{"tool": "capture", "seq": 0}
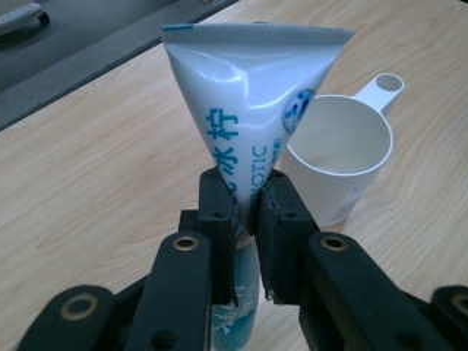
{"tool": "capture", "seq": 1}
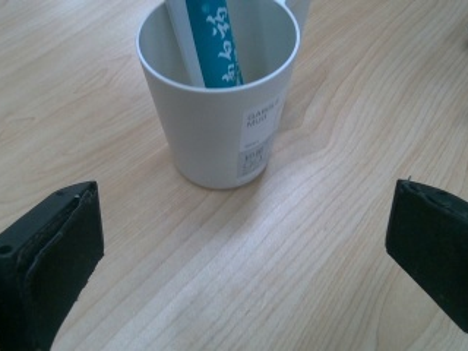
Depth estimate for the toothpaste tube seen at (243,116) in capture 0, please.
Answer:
Measured from the camera, the toothpaste tube seen at (243,116) in capture 0 is 81 mm away.
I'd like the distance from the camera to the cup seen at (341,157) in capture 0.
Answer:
The cup seen at (341,157) in capture 0 sits 294 mm from the camera.
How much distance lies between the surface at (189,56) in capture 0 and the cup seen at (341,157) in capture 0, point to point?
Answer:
The surface at (189,56) in capture 0 and the cup seen at (341,157) in capture 0 sit about 242 mm from each other.
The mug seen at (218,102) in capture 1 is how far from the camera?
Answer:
Along the camera's viewing axis, the mug seen at (218,102) in capture 1 is 133 mm out.
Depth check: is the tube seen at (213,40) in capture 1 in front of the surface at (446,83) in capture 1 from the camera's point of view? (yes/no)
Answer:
yes
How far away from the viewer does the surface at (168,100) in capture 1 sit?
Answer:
Measured from the camera, the surface at (168,100) in capture 1 is 141 mm away.
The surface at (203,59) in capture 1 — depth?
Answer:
The surface at (203,59) in capture 1 sits 151 mm from the camera.
